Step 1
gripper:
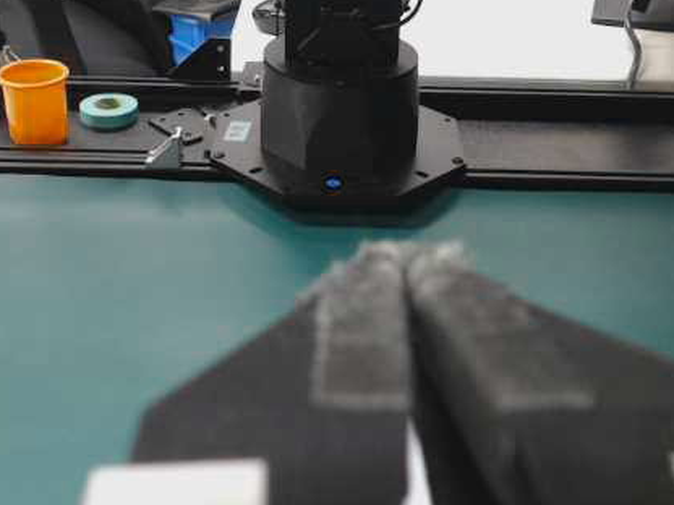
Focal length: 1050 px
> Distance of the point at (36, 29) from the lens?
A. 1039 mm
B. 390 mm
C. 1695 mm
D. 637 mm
C
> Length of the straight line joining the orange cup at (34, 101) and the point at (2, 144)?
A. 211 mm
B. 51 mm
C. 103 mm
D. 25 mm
B
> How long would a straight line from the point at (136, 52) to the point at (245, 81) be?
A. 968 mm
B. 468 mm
A
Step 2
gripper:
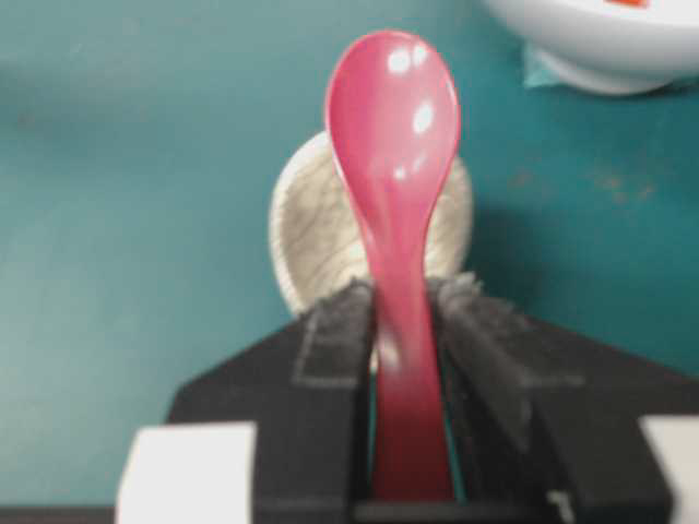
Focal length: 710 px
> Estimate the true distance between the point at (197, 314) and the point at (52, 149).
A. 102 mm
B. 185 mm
A
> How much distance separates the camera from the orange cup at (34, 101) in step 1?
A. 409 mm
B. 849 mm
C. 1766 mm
B
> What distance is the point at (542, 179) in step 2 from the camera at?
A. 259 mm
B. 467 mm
A
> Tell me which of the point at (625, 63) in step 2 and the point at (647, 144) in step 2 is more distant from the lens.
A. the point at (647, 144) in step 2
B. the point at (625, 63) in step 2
A
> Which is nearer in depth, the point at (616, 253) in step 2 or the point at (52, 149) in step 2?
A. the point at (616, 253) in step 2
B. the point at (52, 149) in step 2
A
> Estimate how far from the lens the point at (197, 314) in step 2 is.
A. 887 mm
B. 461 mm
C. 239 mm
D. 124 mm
C
